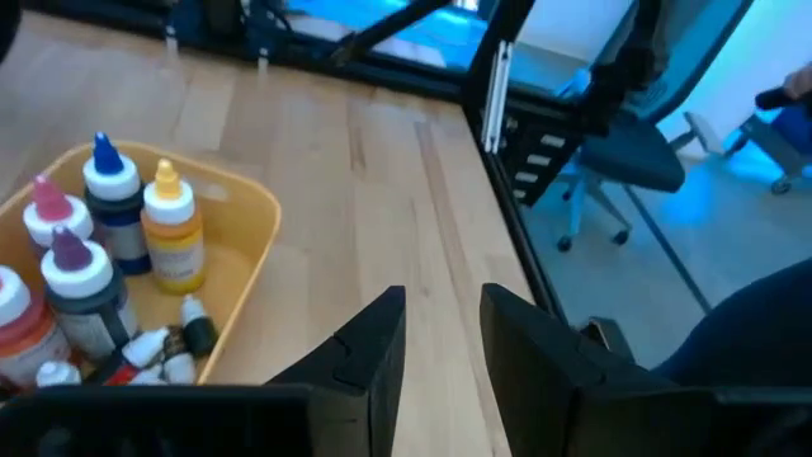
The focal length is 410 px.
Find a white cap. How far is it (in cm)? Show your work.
Location: (15, 293)
Endpoints: (15, 272), (15, 319)
Span in the image = 319 - 272 = 47 px
True span ~ 2.3 cm
Distance from the camera = focal length * true span / span in the image = 410 * 2.3 / 47 = 20.1 cm
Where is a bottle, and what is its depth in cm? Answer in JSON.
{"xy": [170, 216], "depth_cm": 25.5}
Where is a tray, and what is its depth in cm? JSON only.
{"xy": [241, 208], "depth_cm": 31.8}
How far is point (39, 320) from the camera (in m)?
0.212
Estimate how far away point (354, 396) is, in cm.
5.1
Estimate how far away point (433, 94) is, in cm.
63.8
